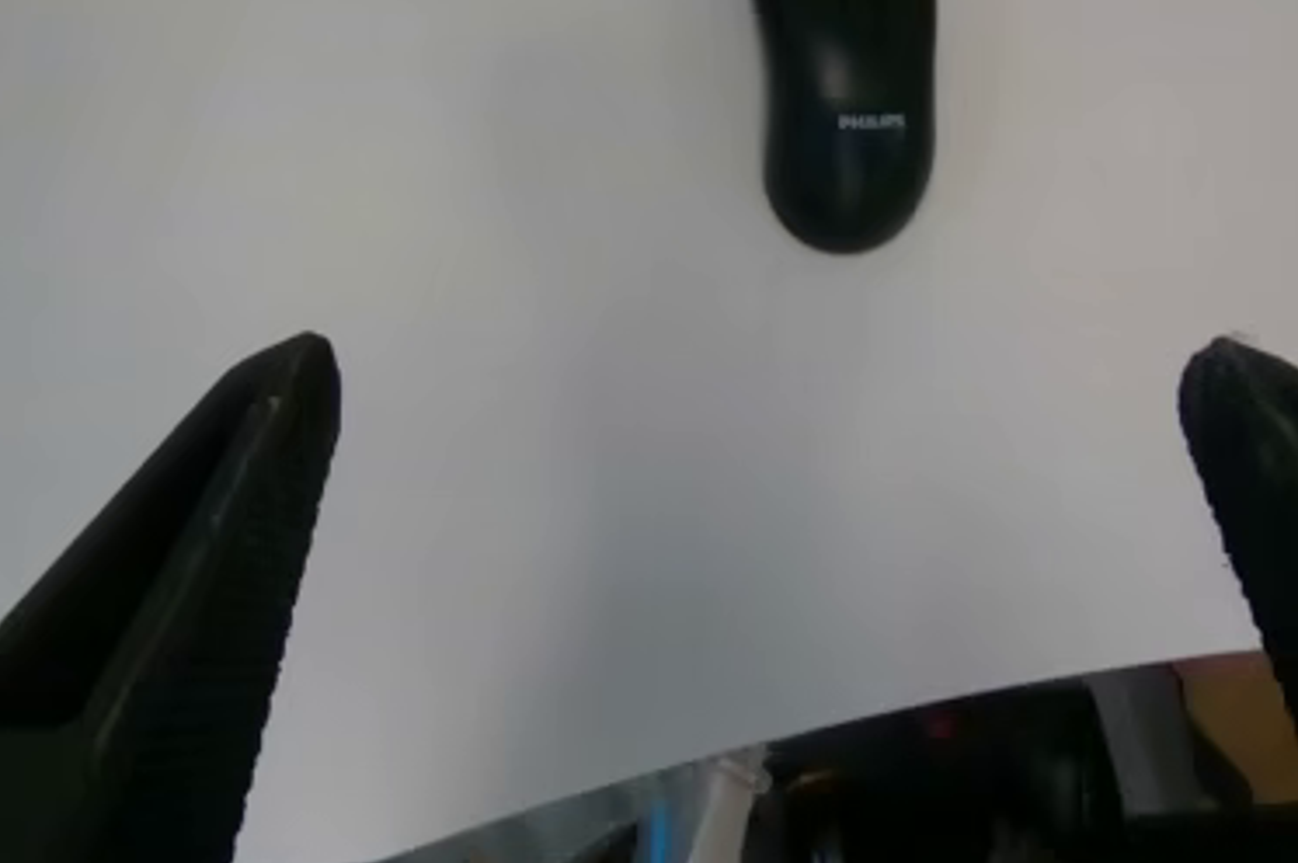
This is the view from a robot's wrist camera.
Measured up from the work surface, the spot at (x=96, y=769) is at 29.3 cm.
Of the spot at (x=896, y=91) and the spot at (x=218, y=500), the spot at (x=218, y=500) is higher.
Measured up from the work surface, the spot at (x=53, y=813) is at 29.6 cm.
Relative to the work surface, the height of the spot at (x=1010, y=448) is 0.0 cm.
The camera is 36.6 cm above the work surface.
